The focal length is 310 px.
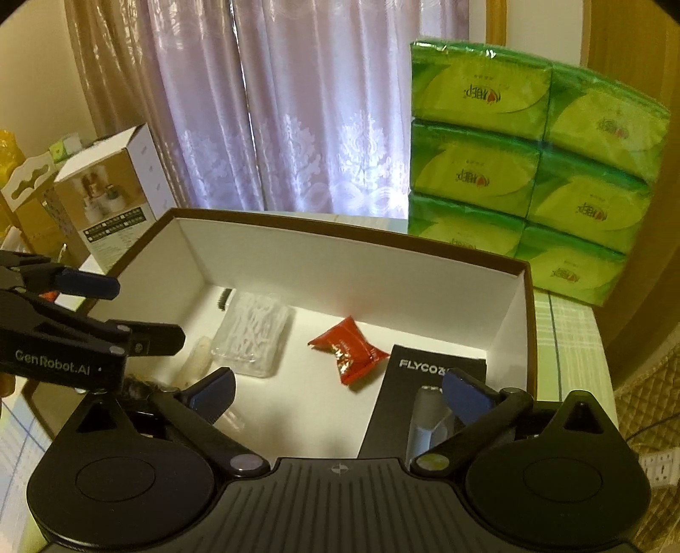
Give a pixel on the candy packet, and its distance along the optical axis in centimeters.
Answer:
(349,347), 27.3 centimeters

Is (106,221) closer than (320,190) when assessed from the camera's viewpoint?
Yes

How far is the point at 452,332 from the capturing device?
0.907 feet

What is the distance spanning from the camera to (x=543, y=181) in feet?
0.80

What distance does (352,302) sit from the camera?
29.8 cm

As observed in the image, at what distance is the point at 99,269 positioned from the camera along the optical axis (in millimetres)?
425

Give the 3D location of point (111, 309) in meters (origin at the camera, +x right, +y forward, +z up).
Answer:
(-0.213, 0.243, -0.014)

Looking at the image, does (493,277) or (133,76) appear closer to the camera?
(493,277)

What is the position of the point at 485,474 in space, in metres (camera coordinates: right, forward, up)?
(0.029, 0.051, -0.035)

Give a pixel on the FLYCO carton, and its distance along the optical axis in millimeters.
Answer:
(425,383), 222 millimeters

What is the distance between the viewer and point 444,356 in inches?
9.24

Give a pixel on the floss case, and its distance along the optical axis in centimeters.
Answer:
(254, 334), 29.3 centimeters

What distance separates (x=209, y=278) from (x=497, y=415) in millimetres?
357

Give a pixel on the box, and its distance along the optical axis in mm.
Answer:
(527, 306), 182 mm

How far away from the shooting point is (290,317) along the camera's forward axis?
0.33 m

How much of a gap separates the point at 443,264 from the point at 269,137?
46.13 inches

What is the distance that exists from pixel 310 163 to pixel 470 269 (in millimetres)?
1182

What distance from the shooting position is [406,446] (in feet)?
0.63

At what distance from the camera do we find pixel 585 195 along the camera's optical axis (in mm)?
226

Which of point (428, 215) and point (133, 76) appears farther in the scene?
point (133, 76)

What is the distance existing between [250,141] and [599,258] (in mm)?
1265
